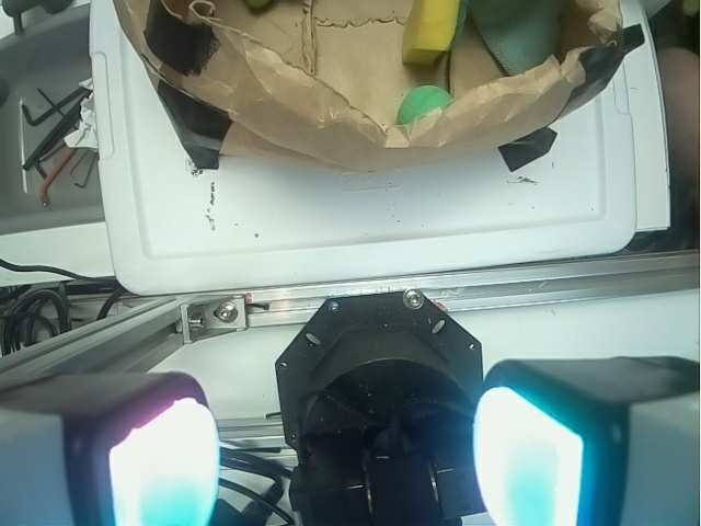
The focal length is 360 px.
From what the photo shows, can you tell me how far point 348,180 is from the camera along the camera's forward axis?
25.8cm

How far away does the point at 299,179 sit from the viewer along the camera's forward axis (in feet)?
0.849

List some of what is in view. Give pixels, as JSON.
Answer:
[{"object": "metal rail", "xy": [299, 317]}]

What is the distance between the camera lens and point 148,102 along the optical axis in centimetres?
25.8
